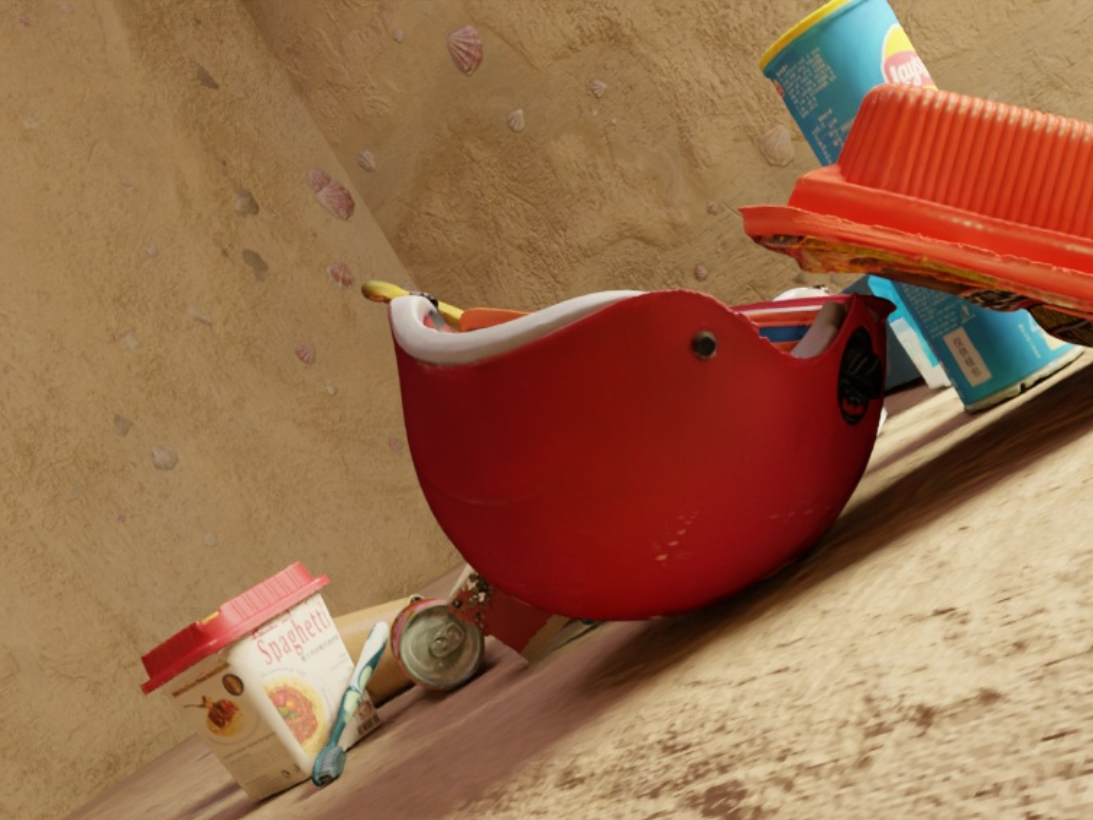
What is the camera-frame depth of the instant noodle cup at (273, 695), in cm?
88.8
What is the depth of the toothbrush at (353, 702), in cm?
85.1
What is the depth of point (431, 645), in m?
0.876
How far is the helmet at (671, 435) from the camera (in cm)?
58.8
